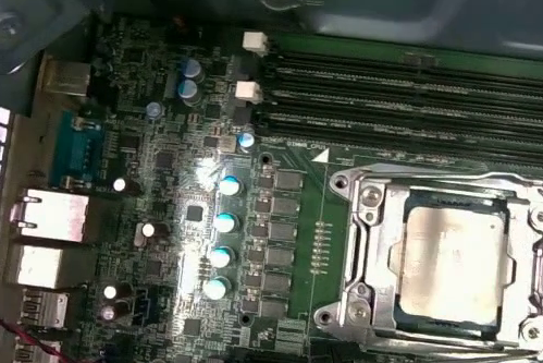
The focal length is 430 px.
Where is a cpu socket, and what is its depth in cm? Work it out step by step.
Pixel: (448, 267)
Endpoints: (438, 354), (455, 174)
Span in pixels = sqrt((455 - 438)**2 + (354 - 174)**2) = 181 px
True span ~ 7.5 cm
Distance from the camera = focal length * true span / span in pixels = 430 * 7.5 / 181 = 17.8 cm
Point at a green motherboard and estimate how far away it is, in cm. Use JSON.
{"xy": [168, 138], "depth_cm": 18.6}
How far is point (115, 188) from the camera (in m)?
0.172
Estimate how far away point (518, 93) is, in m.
0.184
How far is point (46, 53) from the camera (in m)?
0.160
